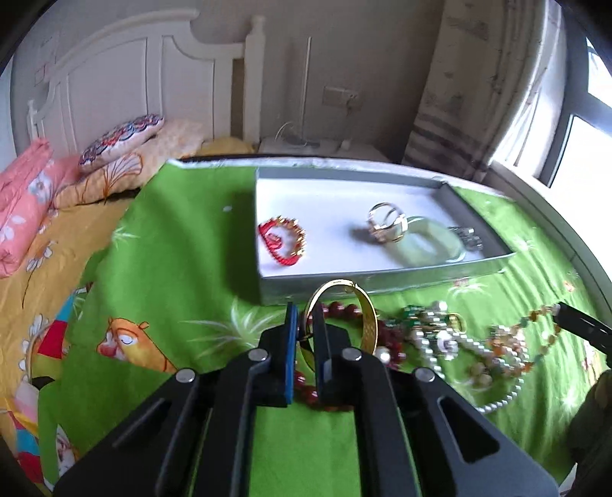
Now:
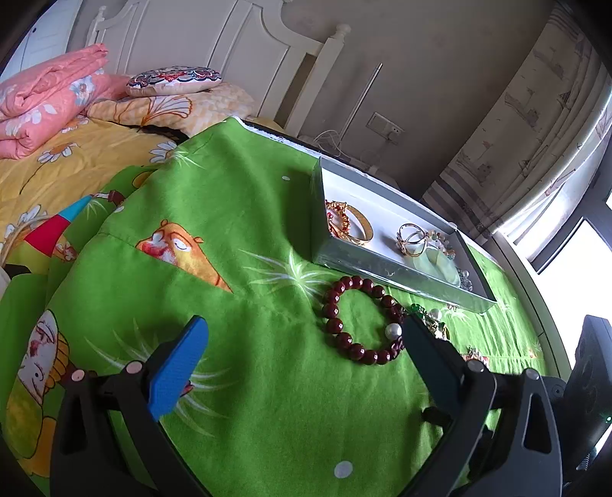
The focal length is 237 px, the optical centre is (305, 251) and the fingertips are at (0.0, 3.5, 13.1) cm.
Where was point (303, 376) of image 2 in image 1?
[271, 443]
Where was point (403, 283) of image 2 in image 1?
[386, 286]
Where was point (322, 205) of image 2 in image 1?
[256, 234]
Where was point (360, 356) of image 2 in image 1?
[336, 404]
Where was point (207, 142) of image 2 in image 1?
[143, 203]
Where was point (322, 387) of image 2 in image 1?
[296, 450]
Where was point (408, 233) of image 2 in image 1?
[382, 215]
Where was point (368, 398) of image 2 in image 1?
[354, 446]
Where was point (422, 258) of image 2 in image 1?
[406, 240]
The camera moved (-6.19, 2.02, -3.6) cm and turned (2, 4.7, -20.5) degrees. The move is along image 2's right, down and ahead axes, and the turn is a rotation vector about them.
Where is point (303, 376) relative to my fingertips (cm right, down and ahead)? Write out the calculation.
Same point in image 1: (271, 443)
Lens distortion: too large to triangulate
Depth by eye ≈ 12.6 cm
Right of the camera ≈ -0.1 cm
Down from the camera ≈ 7.4 cm
From the fingertips = (right, down, depth) − fingertips = (-0.1, 7.4, 12.6) − (0.0, 3.5, 13.1) = (-0.1, 3.9, -0.5) cm
Between the fingers? no
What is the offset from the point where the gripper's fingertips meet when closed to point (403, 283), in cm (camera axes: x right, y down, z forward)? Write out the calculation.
Same point in image 1: (386, 286)
Lens distortion: too large to triangulate
Depth by eye ≈ 21.3 cm
Right of the camera ≈ 9.5 cm
Down from the camera ≈ 3.1 cm
From the fingertips = (right, down, depth) − fingertips = (9.5, 3.1, 21.3) − (0.0, 3.5, 13.1) = (9.5, -0.4, 8.2) cm
Between the fingers? no
